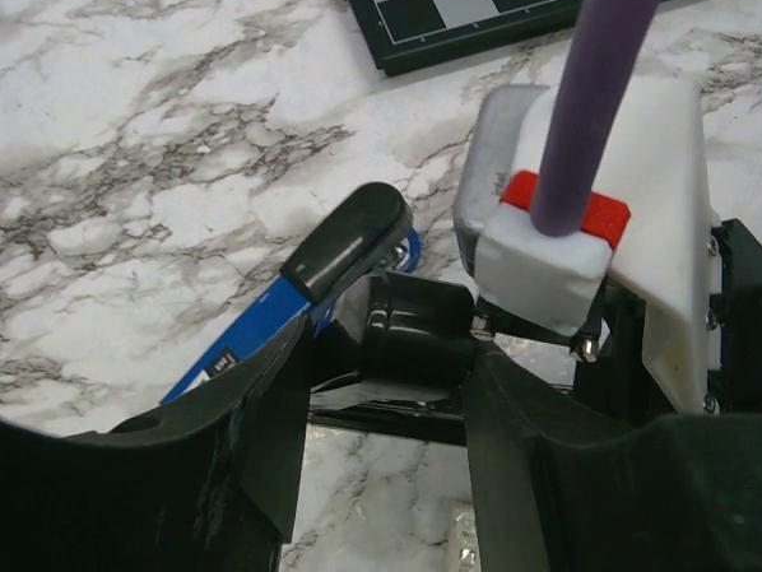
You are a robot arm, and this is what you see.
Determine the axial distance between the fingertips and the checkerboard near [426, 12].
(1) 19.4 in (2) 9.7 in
(2)
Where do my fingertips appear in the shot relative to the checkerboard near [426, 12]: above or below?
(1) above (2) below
(2)
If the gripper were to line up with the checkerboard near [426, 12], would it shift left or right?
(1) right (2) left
(1)
